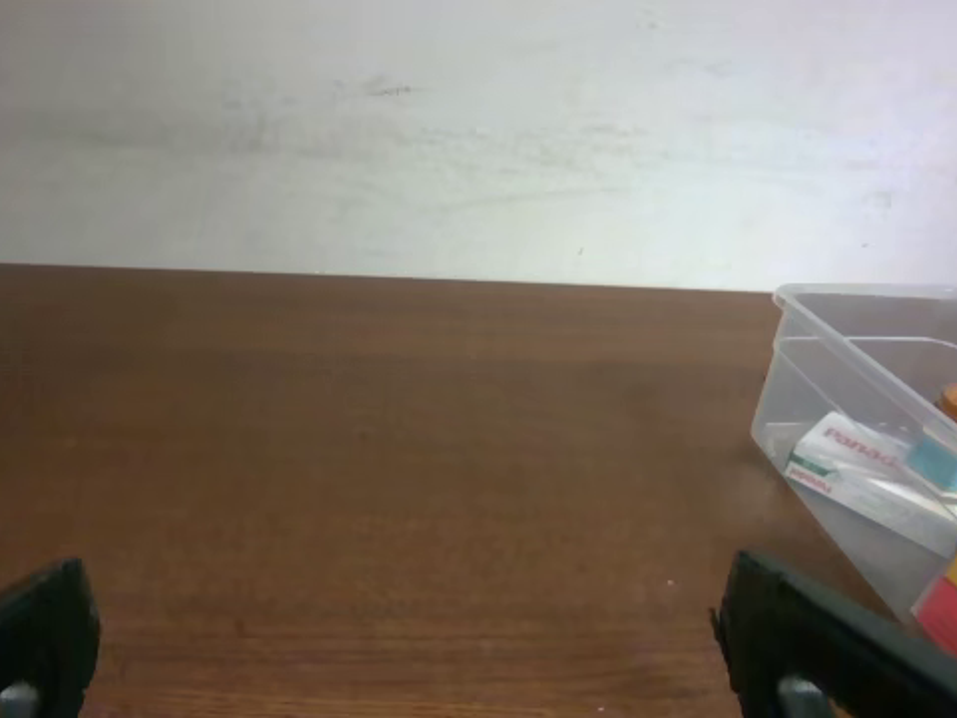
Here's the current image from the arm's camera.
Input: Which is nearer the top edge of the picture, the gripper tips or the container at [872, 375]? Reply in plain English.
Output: The container at [872, 375] is nearer the top of the picture than the gripper tips.
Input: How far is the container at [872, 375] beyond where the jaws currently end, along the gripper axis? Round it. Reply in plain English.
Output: For the fingertips to be even with the container at [872, 375], the arm must advance 21 centimeters.
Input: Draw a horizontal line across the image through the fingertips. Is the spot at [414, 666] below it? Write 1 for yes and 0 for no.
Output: 1.
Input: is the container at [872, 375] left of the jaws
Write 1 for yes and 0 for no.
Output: 0
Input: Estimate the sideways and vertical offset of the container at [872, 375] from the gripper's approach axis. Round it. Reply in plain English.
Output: The alignment correction needed for the container at [872, 375] in gripper coordinates is 23 centimeters to the right and 7 centimeters down.
